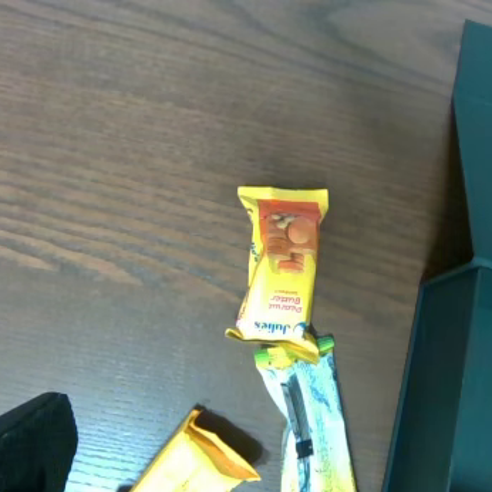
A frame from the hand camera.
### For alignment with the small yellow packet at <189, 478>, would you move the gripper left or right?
left

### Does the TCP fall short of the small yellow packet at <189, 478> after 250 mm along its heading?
No

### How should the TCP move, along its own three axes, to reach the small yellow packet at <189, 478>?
Left: 56 mm, down: 171 mm and forward: 120 mm

